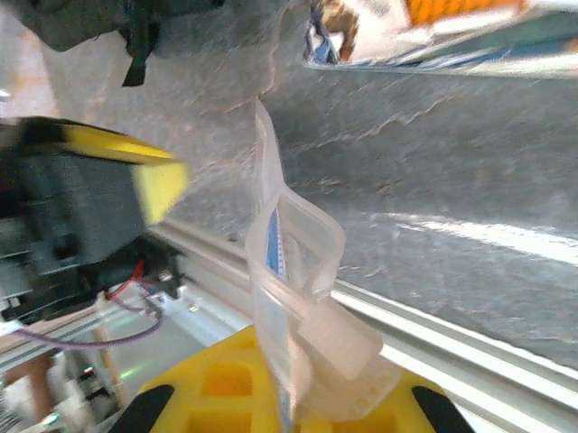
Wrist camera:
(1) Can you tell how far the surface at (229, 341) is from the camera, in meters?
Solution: 0.081 m.
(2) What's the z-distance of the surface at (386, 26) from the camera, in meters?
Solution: 0.151 m.
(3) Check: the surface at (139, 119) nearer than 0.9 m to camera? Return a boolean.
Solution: True
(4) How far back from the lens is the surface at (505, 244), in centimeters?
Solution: 15.8 cm.
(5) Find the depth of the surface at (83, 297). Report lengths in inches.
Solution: 15.7 in.
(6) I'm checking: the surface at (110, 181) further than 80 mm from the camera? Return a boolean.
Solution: True
